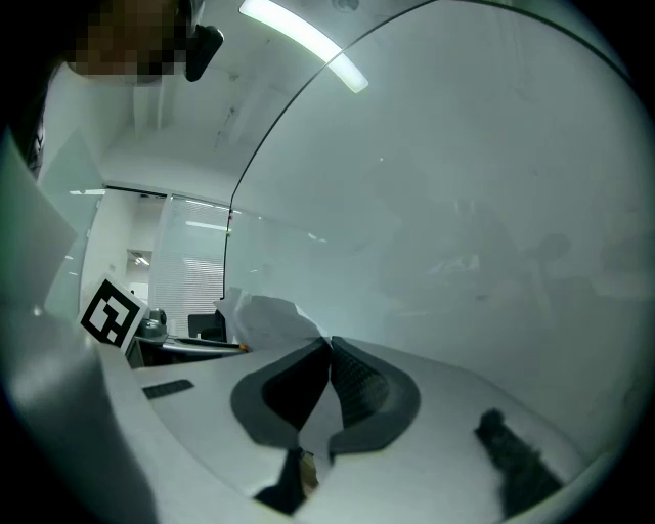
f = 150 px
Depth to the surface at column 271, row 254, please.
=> about 28.3cm
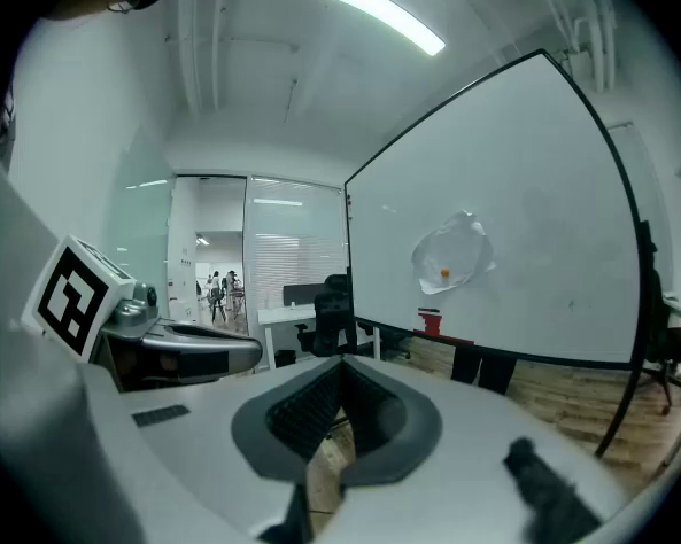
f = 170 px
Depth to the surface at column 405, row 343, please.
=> about 241.9cm
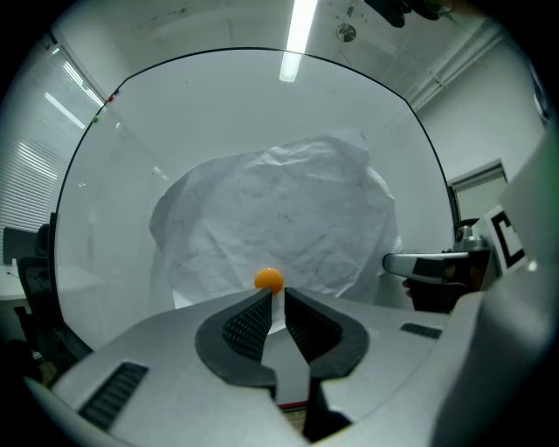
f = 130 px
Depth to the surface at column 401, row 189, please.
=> about 18.8cm
